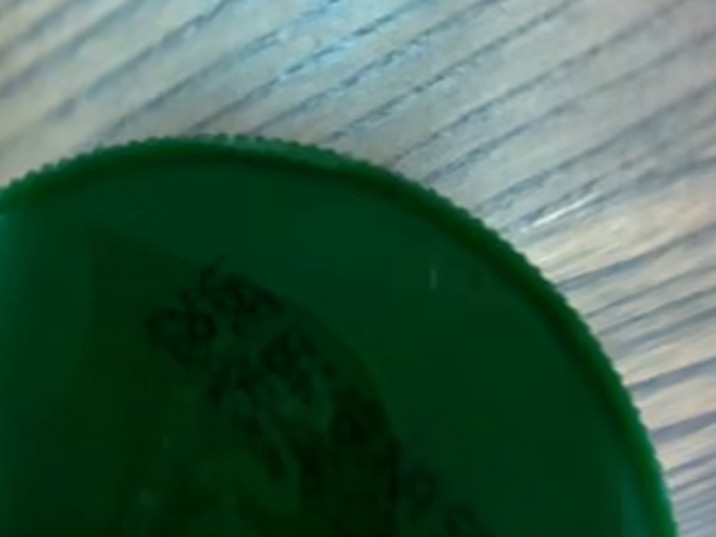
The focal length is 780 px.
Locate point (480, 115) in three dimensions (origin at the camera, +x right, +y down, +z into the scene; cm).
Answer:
(2.2, -2.8, 14.5)

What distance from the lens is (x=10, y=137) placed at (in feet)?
0.44

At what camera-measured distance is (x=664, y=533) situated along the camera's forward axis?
0.06 m

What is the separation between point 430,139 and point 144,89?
0.05m

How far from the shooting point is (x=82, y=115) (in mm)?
136

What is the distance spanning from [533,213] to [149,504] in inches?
4.12

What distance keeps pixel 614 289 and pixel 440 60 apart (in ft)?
0.17

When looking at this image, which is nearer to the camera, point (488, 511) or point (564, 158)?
point (488, 511)

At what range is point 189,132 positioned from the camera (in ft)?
0.45

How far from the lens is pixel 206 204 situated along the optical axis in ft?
0.19

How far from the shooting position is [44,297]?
5.7cm

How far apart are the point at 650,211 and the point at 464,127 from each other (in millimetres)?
37

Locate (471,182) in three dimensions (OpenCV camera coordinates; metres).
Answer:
(0.020, -0.016, 0.146)

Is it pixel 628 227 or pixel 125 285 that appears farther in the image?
pixel 628 227

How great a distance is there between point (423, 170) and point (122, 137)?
0.06 m

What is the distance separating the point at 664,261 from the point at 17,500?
126 millimetres

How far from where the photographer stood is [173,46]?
0.447 feet

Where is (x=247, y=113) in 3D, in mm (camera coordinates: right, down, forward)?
(-20, -28, 139)

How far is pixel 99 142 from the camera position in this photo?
0.448 ft

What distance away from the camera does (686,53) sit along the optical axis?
148 millimetres

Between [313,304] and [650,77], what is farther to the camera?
[650,77]
